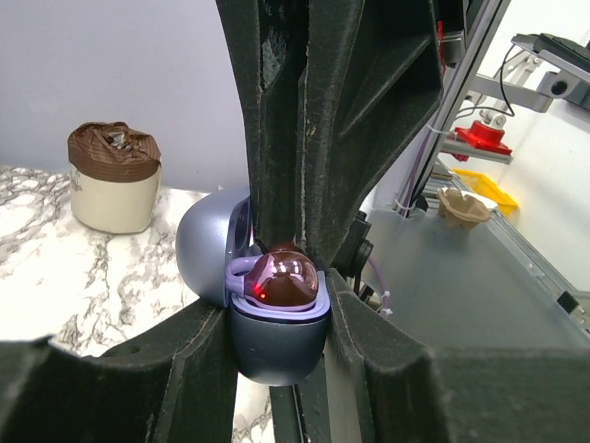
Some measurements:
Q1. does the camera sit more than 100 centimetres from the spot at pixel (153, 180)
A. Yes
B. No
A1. B

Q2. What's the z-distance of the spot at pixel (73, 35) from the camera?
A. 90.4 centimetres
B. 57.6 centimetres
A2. B

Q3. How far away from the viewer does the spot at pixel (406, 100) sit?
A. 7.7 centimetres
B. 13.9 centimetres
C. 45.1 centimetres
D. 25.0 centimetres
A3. B

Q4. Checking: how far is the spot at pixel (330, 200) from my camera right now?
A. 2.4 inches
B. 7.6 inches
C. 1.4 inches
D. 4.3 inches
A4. D

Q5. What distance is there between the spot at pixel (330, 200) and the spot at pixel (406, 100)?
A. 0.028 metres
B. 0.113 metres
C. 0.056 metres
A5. C

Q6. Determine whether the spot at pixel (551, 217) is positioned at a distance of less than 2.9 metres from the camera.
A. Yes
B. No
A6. A

